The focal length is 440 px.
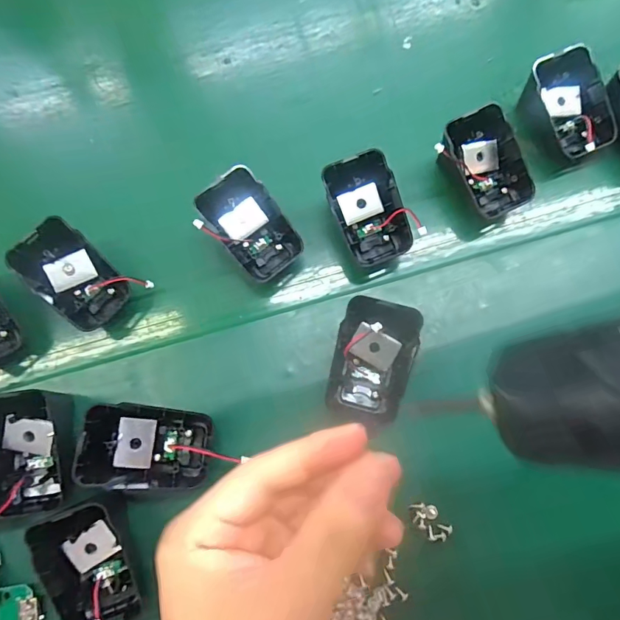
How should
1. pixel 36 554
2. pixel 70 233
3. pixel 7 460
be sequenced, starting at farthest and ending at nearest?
pixel 70 233 > pixel 7 460 > pixel 36 554

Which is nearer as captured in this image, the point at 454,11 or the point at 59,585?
the point at 59,585

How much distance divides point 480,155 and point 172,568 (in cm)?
29.6

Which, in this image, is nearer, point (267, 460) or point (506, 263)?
point (267, 460)

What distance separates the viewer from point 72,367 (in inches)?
11.57

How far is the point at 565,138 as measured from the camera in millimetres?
311

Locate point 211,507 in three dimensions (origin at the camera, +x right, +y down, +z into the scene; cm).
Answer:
(-3.7, 7.5, 16.6)

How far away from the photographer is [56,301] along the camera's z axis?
11.19 inches

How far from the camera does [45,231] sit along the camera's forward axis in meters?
0.28

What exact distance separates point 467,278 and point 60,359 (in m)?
0.28

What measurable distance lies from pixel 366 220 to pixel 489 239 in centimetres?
9.1

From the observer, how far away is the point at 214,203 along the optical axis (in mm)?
280

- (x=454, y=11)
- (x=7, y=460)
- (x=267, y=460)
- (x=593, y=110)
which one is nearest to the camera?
(x=267, y=460)

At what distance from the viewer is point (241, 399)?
0.28 m

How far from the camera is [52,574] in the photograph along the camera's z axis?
23.2 centimetres

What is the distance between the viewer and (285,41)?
0.35 meters

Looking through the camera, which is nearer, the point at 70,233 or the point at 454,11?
the point at 70,233

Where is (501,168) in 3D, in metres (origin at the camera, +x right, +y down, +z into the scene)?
(0.132, -0.098, 0.304)

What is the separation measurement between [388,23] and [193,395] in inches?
12.79

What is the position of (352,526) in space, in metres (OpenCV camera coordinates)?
(0.015, 0.074, 0.149)

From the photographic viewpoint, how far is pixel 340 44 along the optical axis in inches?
13.77

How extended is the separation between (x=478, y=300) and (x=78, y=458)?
0.26 meters

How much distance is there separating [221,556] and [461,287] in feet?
0.71
